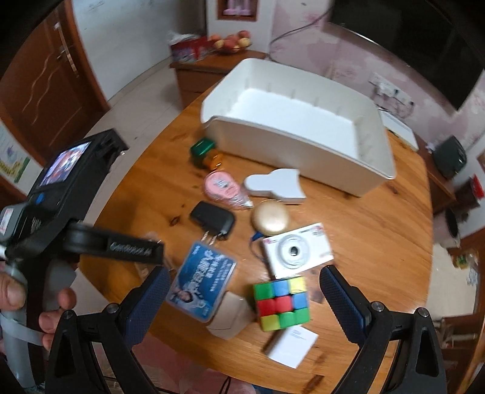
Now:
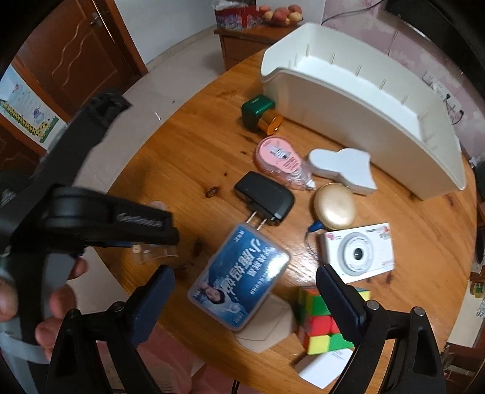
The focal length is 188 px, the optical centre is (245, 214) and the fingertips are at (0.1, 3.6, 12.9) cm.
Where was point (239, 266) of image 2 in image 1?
[199, 272]
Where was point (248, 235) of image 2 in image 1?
[203, 248]
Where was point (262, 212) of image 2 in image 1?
[212, 230]
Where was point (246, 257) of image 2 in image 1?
[203, 264]
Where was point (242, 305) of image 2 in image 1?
[207, 300]
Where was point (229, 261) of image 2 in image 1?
[191, 269]
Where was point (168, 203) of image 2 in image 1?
[142, 233]
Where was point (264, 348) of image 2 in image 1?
[232, 336]
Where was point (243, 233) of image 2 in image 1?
[199, 248]
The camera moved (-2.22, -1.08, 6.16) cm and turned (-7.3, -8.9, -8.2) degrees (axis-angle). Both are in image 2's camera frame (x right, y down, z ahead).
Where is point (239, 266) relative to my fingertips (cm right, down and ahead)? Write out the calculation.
Same point in image 1: (199, 272)
Lens distortion: too large to triangulate
Depth ~ 15.5 cm
Right of the camera ~ -0.5 cm
Down from the camera ~ 4.5 cm
Offset = (right, down, depth) - fingertips = (-0.5, 4.5, 15.5) - (0.1, 3.6, 12.9) = (-0.6, 0.9, 2.6) cm
If I closed now, would that point be between the fingertips? no
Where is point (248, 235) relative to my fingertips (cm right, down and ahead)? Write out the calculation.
Same point in image 1: (203, 248)
Lens distortion: too large to triangulate
Depth ~ 16.2 cm
Right of the camera = (x - centre x) * depth / focal length = (248 - 245) * 16.2 / 188 = 0.3 cm
Down from the camera = (y - centre y) * depth / focal length = (235 - 214) * 16.2 / 188 = 1.8 cm
Offset = (right, down, depth) - fingertips = (0.3, 1.8, 16.2) - (0.1, 3.6, 12.9) = (0.2, -1.8, 3.3) cm
If I closed now, would that point be between the fingertips? no
